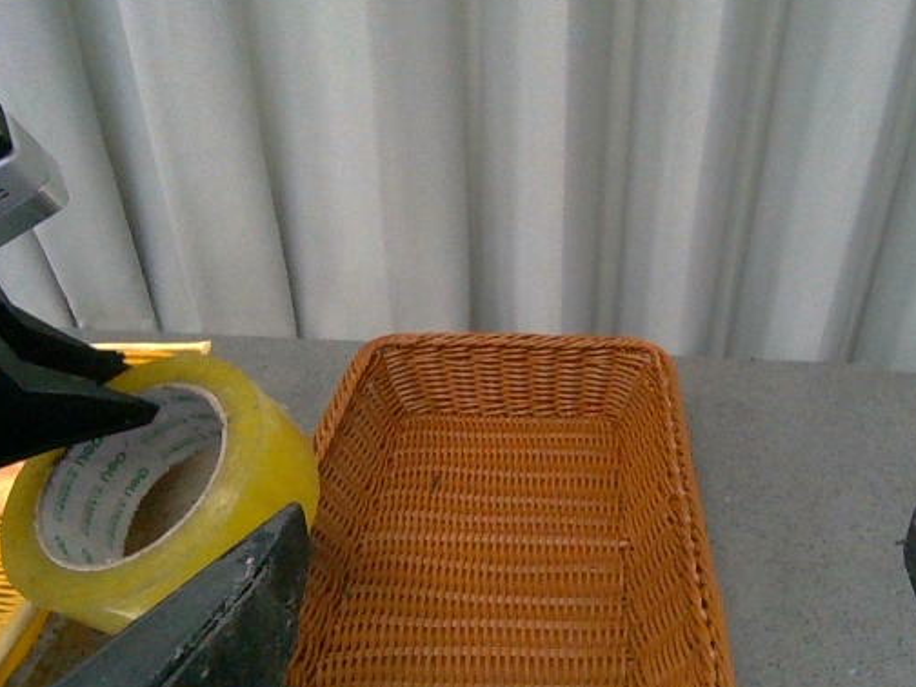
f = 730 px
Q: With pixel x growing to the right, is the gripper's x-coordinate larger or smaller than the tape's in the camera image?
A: larger
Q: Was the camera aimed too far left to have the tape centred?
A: no
